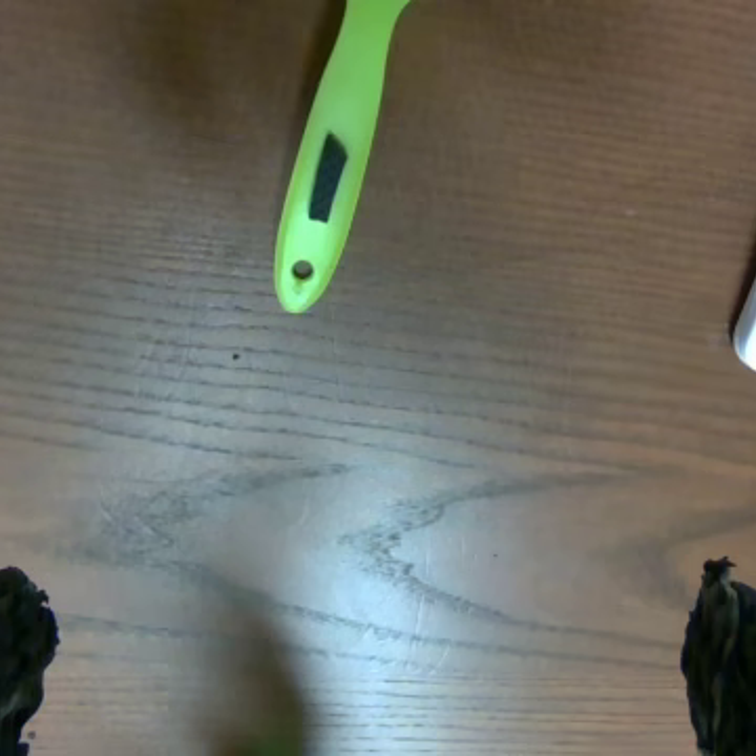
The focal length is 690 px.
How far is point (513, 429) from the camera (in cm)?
25.0
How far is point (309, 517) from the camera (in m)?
0.252
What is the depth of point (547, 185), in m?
0.222
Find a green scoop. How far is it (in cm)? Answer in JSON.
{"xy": [337, 145], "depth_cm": 19.8}
